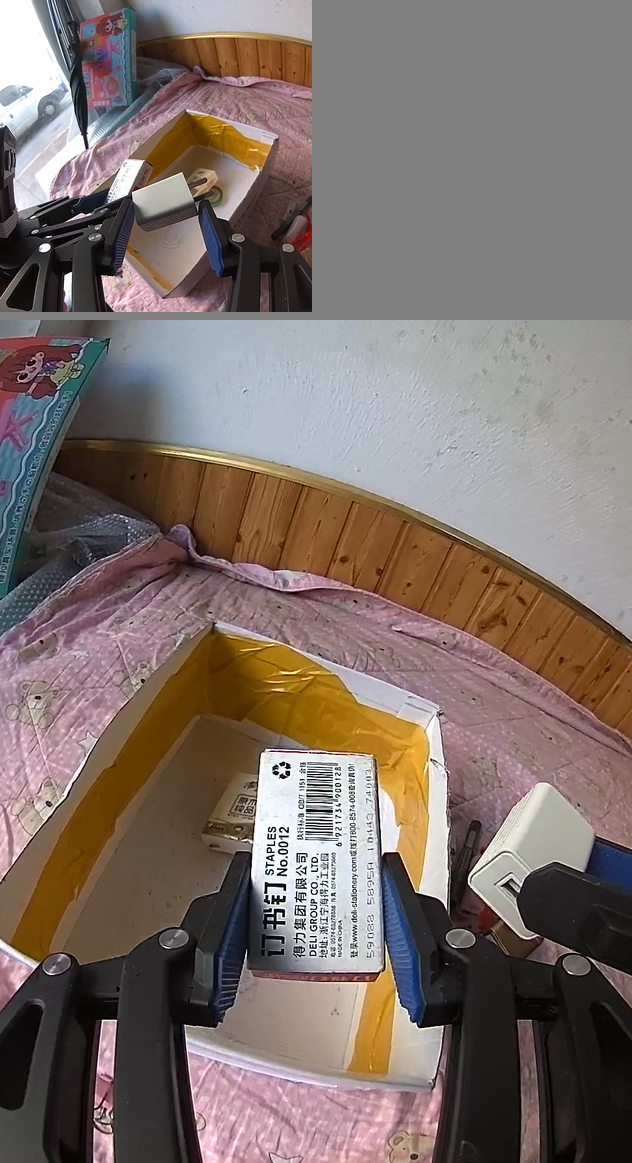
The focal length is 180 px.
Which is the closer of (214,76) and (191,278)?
(191,278)

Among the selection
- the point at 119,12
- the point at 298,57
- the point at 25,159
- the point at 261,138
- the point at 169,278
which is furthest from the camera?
the point at 25,159

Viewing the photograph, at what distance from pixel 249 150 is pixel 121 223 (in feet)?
1.070

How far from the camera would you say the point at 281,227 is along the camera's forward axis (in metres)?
0.231

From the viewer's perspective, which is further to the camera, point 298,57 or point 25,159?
point 25,159

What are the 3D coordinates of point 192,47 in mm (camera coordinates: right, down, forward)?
(157, -490, 671)

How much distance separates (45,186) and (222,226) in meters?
0.684

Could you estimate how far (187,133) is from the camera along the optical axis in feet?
1.434

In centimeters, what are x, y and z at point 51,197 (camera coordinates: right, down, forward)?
(-36.0, 14.1, 51.6)

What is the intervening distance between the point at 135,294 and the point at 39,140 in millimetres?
4214

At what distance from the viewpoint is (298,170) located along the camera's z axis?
0.309m

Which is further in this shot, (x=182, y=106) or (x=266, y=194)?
(x=182, y=106)

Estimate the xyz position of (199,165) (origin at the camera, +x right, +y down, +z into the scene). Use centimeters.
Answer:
(10.7, 2.4, 42.4)

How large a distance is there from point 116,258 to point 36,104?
4816 mm

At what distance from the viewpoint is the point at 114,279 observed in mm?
284

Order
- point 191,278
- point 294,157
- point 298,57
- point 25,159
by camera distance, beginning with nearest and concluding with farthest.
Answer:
point 191,278
point 294,157
point 298,57
point 25,159

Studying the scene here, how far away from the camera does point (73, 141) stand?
0.739 metres

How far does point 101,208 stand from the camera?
0.458ft

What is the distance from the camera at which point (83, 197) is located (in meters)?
0.174

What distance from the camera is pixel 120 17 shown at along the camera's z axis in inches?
23.92

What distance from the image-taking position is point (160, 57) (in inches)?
33.28

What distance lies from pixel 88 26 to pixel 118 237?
96.0 centimetres

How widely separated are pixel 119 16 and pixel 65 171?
709 mm
